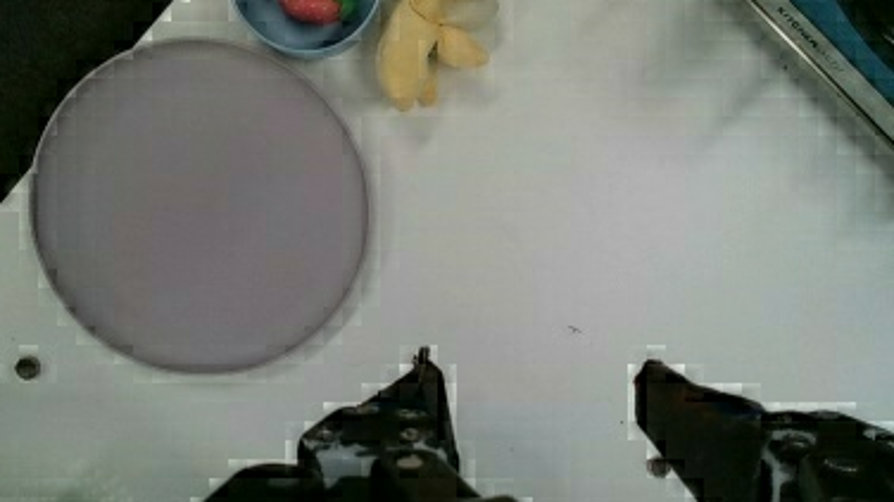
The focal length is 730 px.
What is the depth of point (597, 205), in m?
0.56
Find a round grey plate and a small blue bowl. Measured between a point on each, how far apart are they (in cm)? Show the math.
Round grey plate: pixel (203, 203), depth ≈ 53.3 cm
Small blue bowl: pixel (303, 39), depth ≈ 52.9 cm
Difference across the image ≈ 13.8 cm
Depth difference = 53.3 - 52.9 = 0.4 cm
Straight-line distance = √(difference across the image² + depth difference²) = √(13.8² + 0.4²) = 13.8 cm
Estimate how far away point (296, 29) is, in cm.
52.9
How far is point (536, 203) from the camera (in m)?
0.56
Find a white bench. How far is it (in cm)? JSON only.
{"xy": [552, 208], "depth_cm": 55.6}
